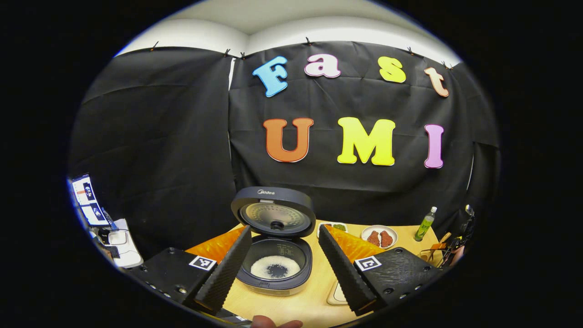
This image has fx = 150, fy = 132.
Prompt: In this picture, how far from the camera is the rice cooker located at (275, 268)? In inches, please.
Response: Estimated at 14.4 in.

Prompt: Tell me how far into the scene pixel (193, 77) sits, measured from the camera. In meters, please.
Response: It's roughly 0.598 m from the lens.

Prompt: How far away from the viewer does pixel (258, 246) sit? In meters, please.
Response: Roughly 0.400 m from the viewpoint.

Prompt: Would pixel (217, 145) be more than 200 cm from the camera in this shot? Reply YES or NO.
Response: NO

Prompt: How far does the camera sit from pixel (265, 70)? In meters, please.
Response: Around 0.801 m.

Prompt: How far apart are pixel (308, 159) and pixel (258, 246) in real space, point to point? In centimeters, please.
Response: Close to 59.7 cm.

